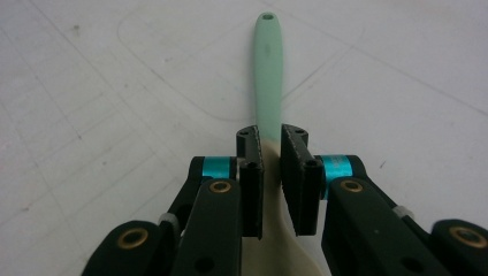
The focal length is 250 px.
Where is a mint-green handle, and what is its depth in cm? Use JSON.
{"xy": [268, 69], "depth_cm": 14.1}
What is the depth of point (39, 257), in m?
0.098
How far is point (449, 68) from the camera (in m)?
0.134
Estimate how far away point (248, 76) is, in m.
0.142
